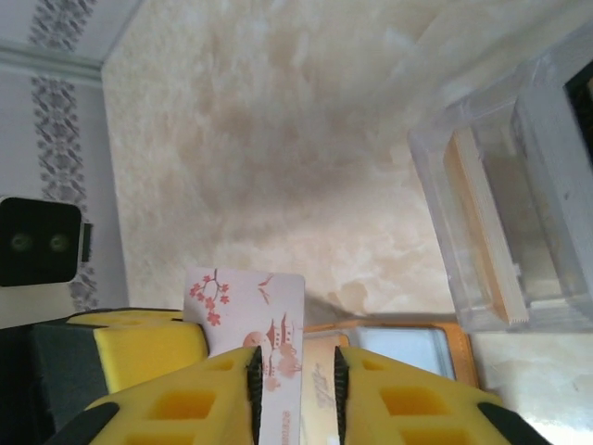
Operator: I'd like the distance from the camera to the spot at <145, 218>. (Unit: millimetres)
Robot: approx. 569 mm
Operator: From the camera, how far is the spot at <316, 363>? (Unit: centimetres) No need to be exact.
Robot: approx. 30 cm
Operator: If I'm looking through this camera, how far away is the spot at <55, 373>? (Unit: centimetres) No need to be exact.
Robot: approx. 14 cm
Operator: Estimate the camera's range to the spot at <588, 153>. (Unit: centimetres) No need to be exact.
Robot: approx. 12 cm
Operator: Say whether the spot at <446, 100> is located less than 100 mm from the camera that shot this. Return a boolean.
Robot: false
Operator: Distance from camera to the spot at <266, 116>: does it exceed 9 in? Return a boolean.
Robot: true
